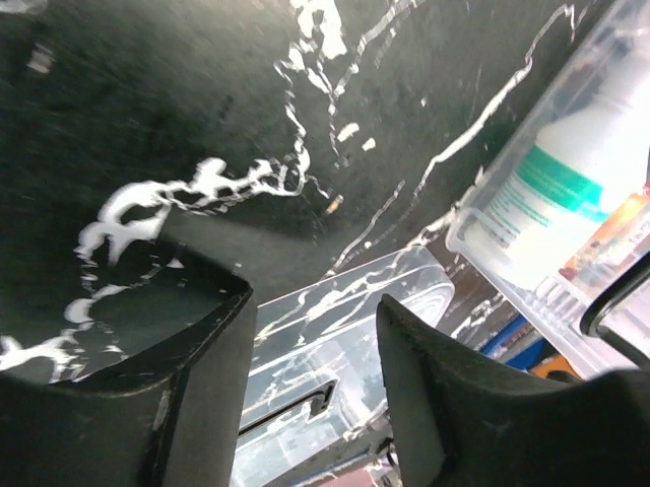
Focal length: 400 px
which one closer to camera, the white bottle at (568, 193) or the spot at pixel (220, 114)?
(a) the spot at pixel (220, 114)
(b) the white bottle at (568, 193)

(a) the spot at pixel (220, 114)

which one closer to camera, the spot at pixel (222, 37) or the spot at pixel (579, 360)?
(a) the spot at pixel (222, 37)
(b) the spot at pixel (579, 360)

(a) the spot at pixel (222, 37)

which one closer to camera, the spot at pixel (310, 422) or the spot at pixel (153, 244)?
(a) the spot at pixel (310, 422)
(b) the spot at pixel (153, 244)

(b) the spot at pixel (153, 244)

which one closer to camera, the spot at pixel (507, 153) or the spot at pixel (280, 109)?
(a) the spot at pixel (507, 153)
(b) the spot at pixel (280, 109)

(b) the spot at pixel (280, 109)

